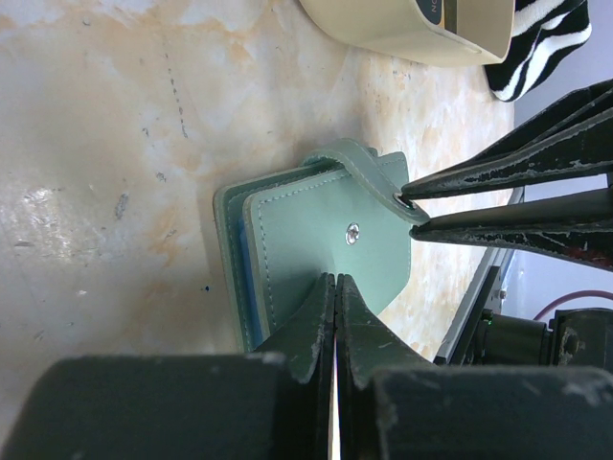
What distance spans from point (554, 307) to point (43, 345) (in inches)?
30.05

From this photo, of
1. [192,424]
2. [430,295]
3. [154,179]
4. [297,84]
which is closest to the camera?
[192,424]

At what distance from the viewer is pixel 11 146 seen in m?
0.08

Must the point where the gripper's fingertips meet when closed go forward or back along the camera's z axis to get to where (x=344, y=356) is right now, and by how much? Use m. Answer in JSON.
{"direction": "back", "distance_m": 0.071}

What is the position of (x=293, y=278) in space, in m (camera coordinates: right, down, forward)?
(-0.004, 0.016, 0.134)

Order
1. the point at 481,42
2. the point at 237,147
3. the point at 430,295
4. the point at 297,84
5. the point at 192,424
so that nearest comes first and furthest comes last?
the point at 192,424 → the point at 237,147 → the point at 297,84 → the point at 481,42 → the point at 430,295

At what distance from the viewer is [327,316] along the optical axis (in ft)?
0.33

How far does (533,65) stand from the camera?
0.40 m

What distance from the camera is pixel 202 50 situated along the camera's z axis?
0.12 m

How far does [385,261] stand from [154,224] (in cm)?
10.9

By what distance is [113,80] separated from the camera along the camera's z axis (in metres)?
0.10

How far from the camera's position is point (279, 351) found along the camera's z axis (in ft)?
0.26

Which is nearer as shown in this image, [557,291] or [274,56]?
[274,56]

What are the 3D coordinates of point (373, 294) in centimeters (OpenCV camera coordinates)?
(3.0, 2.9, 18.3)

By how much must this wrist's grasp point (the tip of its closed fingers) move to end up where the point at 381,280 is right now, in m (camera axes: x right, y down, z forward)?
(0.024, 0.004, 0.039)

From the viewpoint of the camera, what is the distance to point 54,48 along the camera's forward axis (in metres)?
0.09

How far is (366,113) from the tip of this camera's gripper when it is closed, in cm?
9.0

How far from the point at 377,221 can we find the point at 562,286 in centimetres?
63.0

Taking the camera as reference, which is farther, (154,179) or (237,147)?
(237,147)

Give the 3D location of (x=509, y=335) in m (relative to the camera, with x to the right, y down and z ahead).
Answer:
(0.194, 0.101, 0.381)

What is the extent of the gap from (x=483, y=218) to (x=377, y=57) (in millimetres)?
107

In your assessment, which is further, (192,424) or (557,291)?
(557,291)

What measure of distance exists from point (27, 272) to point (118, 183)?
0.03m

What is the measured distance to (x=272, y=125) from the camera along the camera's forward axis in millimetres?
142

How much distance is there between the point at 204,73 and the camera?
0.386ft

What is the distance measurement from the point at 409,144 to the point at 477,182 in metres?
0.12

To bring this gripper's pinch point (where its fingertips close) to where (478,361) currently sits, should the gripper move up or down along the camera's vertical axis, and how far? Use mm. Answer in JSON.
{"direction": "down", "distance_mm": 107}
